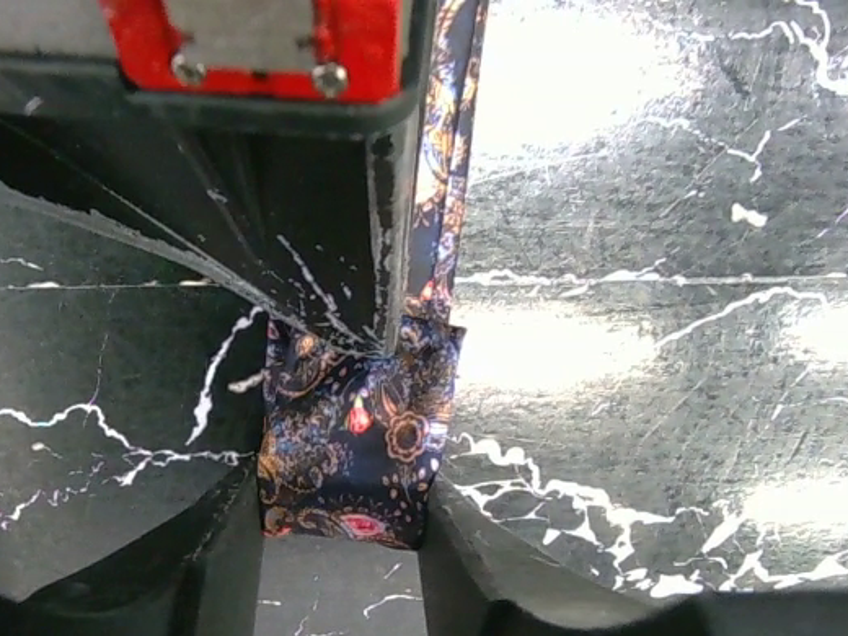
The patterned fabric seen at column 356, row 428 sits 1.0in from the gripper's fingertips.
